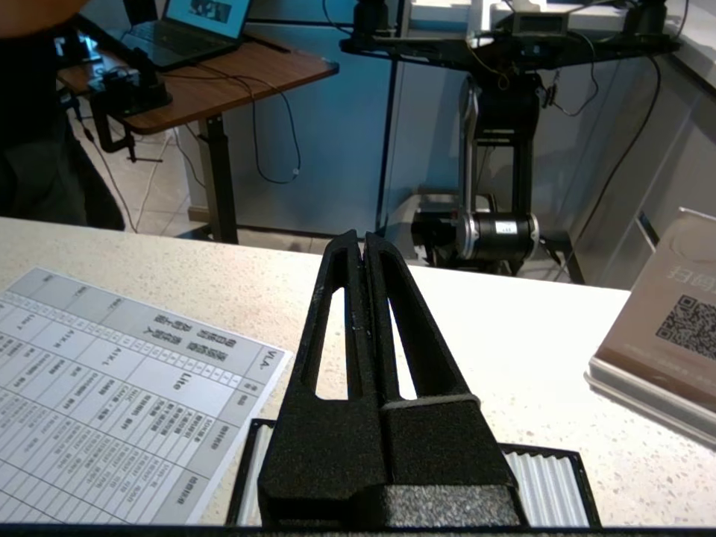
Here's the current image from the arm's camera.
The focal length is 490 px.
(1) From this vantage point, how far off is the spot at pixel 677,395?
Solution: I'd say 0.399 meters.
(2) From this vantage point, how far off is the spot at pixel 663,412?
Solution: I'd say 0.397 meters.
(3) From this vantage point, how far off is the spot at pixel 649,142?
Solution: I'd say 1.356 meters.
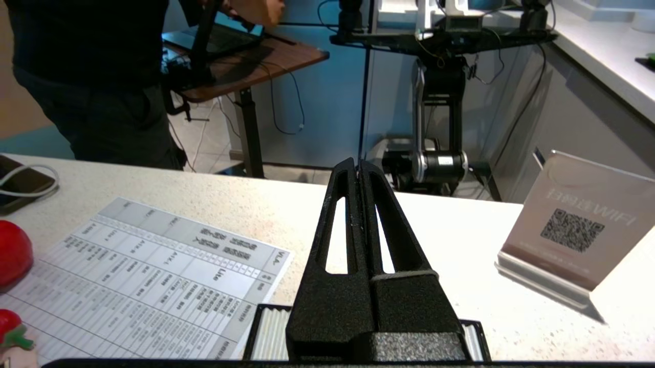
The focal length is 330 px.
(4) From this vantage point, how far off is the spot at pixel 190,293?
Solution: I'd say 0.372 meters.
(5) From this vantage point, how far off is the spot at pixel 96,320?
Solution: I'd say 0.345 meters.
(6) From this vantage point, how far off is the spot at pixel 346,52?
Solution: I'd say 1.514 meters.
